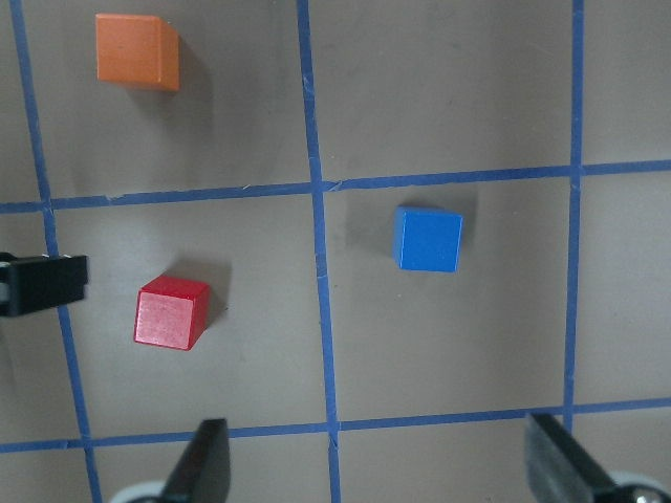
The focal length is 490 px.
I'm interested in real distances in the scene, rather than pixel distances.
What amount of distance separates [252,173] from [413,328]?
0.211m

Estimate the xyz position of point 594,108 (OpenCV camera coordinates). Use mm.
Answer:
(230, -128, 436)

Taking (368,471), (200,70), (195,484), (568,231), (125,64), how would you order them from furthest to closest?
(368,471)
(568,231)
(200,70)
(125,64)
(195,484)

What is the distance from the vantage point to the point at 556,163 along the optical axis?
44.4 centimetres

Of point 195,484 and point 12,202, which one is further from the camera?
point 12,202

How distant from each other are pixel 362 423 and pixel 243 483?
138 millimetres

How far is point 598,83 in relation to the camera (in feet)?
1.416

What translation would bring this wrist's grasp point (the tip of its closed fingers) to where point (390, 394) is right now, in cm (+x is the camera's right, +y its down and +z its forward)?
(4.1, 8.4, 32.4)

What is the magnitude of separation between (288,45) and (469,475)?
1.489 ft

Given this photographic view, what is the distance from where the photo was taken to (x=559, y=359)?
1.578 ft

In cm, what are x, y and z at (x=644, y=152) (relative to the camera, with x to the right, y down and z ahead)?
(28.0, -9.1, 44.4)

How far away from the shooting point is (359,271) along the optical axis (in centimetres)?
46.0

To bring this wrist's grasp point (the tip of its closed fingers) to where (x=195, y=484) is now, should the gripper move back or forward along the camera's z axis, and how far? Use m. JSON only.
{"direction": "back", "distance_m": 0.047}

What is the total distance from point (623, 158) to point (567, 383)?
0.222m

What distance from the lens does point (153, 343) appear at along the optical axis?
415 mm

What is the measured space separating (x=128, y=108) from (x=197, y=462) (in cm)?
38.5

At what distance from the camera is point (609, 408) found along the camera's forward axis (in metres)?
0.492

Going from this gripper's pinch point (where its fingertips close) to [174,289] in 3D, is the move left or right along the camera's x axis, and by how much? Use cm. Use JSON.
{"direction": "left", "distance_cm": 15.4}

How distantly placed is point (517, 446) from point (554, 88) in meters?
0.351

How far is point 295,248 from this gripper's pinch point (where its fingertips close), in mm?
305

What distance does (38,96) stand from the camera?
16.69 inches

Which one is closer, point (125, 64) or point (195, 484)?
point (195, 484)

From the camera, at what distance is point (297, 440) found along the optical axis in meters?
0.492

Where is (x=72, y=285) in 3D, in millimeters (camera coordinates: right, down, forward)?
(-156, 20, 287)

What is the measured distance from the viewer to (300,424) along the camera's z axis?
19.23 inches

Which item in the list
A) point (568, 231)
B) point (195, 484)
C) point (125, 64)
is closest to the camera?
point (195, 484)

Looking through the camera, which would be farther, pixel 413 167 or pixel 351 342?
pixel 351 342
